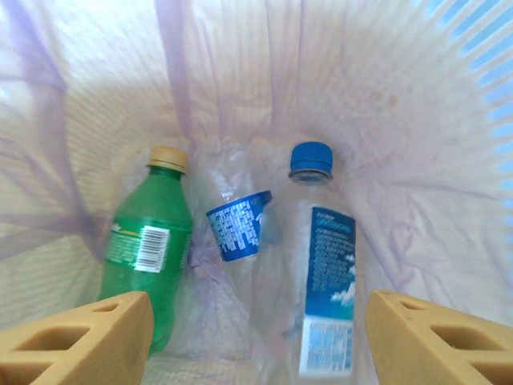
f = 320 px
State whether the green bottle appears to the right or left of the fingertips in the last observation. Left
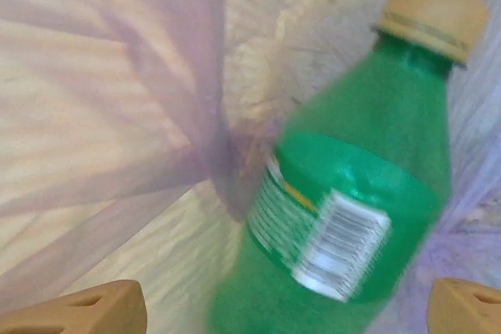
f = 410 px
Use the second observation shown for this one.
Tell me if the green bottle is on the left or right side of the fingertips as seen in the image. Right
